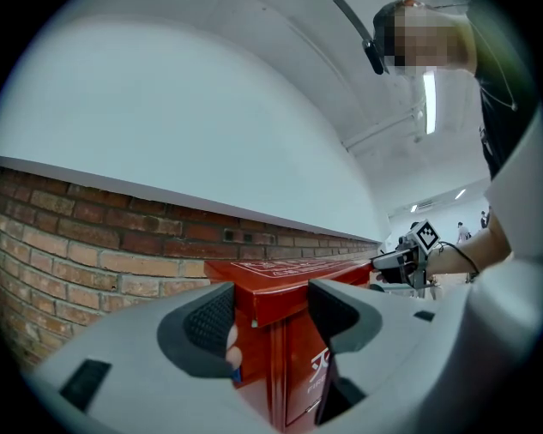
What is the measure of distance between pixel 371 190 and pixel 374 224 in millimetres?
1174

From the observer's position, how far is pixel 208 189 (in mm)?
295

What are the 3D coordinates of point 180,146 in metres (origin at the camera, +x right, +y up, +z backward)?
(-0.230, 0.179, -0.264)

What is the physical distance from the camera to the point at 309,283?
0.093 meters

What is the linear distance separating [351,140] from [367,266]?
6.607 feet

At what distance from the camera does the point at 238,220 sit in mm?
476

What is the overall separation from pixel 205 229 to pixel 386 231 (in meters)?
3.520

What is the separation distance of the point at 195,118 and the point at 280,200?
383 millimetres

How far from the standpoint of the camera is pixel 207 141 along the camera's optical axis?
316 mm

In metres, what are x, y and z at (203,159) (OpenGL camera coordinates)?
(-0.177, 0.152, -0.301)

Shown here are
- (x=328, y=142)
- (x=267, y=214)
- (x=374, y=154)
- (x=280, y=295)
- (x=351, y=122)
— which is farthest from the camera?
(x=374, y=154)

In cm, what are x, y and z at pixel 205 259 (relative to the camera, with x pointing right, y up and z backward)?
(-20.6, -13.3, -36.9)

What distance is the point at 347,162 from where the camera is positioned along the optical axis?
1.471 metres

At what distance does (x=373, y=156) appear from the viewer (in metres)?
2.174

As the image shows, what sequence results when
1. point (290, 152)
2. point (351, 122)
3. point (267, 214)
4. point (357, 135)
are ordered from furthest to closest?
1. point (351, 122)
2. point (357, 135)
3. point (290, 152)
4. point (267, 214)

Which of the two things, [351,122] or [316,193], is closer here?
[316,193]

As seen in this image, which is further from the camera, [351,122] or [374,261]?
[351,122]

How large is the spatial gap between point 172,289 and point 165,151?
0.366 m

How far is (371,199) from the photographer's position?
2170 millimetres

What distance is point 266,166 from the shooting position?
443 millimetres

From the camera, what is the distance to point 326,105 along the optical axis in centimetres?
135.6

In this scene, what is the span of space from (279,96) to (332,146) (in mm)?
744

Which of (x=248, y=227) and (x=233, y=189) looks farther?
(x=248, y=227)
